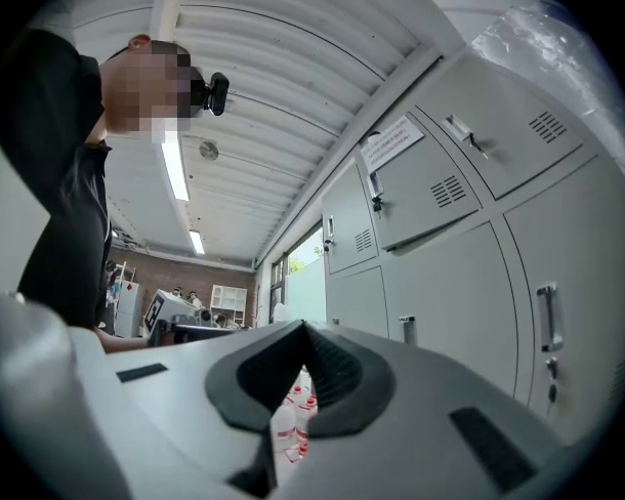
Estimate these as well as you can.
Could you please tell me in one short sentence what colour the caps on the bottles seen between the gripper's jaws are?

The bottle caps are red.

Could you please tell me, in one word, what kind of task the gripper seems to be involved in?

Grasping

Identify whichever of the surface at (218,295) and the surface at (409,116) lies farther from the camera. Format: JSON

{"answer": "surface at (218,295)"}

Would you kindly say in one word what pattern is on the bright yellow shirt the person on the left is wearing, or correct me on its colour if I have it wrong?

Black

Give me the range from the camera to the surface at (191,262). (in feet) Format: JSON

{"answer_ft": 12.5}

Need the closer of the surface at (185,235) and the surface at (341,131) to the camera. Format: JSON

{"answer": "surface at (341,131)"}

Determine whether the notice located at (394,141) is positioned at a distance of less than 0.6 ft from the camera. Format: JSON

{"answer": false}

